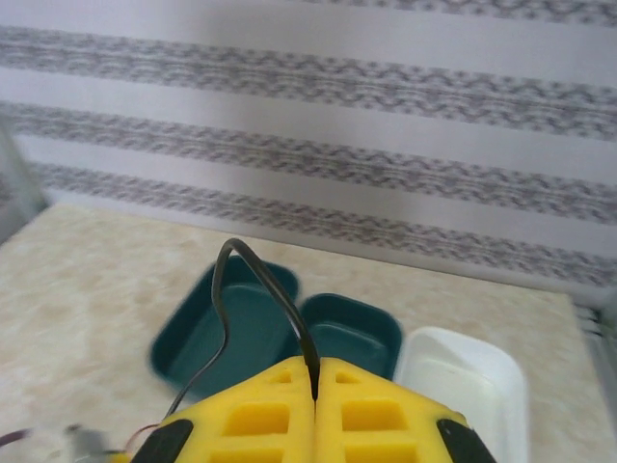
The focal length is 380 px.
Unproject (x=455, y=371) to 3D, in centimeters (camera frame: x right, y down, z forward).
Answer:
(22.4, 20.8, 57.6)

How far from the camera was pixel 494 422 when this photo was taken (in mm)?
520

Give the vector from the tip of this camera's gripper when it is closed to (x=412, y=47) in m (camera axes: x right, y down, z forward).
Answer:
(0.137, -0.285, 0.408)

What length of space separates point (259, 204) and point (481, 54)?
44.0 cm

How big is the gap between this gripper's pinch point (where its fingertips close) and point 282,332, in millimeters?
538

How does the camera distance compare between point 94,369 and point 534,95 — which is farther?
point 94,369

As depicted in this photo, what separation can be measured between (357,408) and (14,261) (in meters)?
0.88

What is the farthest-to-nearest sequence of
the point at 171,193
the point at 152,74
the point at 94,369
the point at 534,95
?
the point at 171,193 > the point at 152,74 > the point at 94,369 > the point at 534,95

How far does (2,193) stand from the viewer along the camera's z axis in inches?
31.45

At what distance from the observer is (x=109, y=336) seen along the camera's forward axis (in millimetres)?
614

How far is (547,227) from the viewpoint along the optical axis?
24.44 inches

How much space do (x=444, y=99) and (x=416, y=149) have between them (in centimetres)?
8.6

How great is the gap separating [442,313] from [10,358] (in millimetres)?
703

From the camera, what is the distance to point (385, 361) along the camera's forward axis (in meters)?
0.58

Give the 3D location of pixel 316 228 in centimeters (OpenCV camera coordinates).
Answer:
(1.5, -1.5, 74.1)

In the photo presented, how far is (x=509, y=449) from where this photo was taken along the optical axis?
0.47m

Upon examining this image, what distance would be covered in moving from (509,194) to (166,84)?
1.915ft

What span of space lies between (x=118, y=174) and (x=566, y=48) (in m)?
0.78

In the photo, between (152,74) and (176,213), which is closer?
(152,74)

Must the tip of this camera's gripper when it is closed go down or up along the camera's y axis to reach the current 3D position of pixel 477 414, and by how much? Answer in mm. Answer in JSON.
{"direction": "down", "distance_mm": 217}

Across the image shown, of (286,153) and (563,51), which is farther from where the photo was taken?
(286,153)

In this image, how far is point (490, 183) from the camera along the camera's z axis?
59.8 cm

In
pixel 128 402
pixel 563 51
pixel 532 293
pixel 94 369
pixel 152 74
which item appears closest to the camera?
pixel 563 51

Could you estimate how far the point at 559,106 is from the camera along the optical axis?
1.646ft

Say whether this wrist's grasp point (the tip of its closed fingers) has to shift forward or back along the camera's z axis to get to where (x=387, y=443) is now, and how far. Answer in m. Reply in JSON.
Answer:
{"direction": "back", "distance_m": 0.035}

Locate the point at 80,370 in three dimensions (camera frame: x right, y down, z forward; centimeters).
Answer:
(-34.5, 20.5, 56.8)

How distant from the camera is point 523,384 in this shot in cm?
49.6
